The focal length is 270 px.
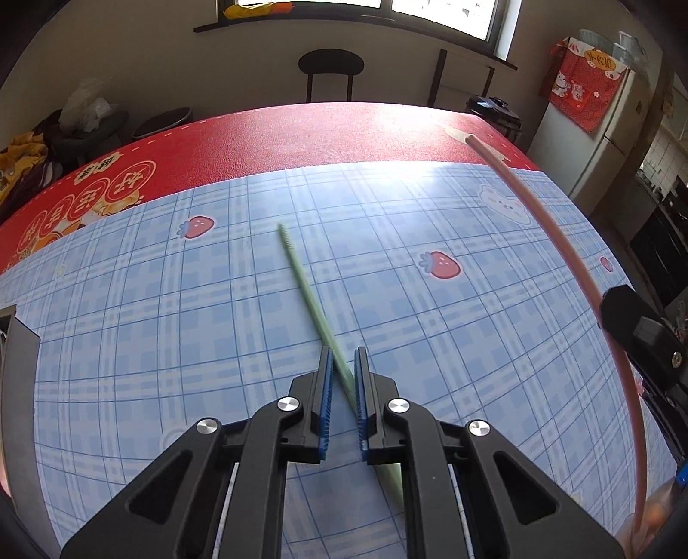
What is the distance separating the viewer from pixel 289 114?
30.7 centimetres

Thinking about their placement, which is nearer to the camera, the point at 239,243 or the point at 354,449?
the point at 354,449

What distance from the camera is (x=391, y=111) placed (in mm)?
345

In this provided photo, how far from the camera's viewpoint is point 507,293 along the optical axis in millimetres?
165

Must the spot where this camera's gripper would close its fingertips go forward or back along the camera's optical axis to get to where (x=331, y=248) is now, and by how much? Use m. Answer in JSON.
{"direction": "forward", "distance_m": 0.042}

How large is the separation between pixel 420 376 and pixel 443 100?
4.591 feet

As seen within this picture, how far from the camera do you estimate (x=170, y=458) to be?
0.045m

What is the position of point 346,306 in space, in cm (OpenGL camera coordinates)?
(0.3, -1.1, -15.0)

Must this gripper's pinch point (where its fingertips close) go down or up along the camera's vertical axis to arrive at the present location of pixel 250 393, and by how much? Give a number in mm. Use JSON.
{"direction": "down", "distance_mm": 18}

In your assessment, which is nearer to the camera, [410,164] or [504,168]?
[504,168]

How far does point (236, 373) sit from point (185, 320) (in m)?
0.047

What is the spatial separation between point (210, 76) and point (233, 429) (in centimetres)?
111.7

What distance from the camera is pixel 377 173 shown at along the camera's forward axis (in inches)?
9.04

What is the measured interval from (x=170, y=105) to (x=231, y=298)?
1.071m

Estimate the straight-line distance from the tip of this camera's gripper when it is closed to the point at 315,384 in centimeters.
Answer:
4.2

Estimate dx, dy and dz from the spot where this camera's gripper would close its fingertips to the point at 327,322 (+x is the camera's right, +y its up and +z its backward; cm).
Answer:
(-0.7, 1.5, -1.2)

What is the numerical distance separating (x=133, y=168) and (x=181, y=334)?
0.852 feet

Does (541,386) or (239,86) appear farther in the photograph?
(239,86)

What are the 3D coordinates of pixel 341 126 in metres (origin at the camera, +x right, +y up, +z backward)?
(0.000, 0.200, -0.289)

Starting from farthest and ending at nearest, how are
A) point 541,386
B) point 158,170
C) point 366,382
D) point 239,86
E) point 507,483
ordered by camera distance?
point 239,86 > point 158,170 > point 541,386 > point 366,382 > point 507,483

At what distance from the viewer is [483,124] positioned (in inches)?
15.30

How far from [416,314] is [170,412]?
0.483 ft

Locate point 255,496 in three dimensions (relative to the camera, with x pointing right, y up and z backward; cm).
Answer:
(-1.8, -4.3, -3.9)

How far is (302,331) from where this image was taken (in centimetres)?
13.9

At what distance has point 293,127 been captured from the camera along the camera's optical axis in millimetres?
278

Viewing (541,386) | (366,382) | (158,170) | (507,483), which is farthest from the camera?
(158,170)

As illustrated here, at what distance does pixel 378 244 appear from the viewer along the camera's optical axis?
178 mm
